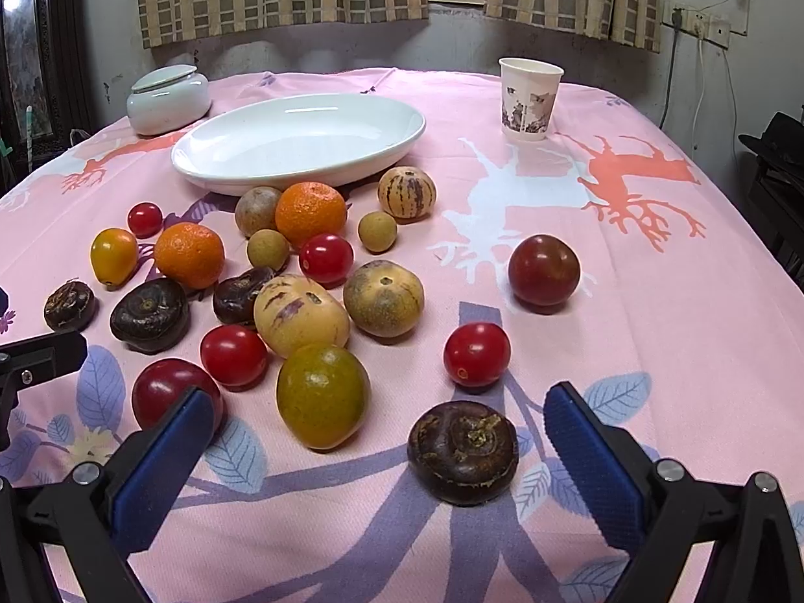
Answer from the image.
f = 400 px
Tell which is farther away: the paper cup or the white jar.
Between the paper cup and the white jar, the one lying at greater depth is the white jar.
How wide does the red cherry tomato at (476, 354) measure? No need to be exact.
A grasp on the red cherry tomato at (476, 354) requires a jaw opening of about 3 cm.
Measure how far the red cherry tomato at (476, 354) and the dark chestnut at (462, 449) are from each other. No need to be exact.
Straight-line distance, the red cherry tomato at (476, 354) to the dark chestnut at (462, 449): 4 cm.
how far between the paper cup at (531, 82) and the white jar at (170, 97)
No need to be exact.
As the crow flies, the paper cup at (531, 82) to the white jar at (170, 97) is 47 cm.
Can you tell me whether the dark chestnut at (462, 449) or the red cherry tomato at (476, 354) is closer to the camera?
The nearer to the camera, of the dark chestnut at (462, 449) and the red cherry tomato at (476, 354), is the dark chestnut.
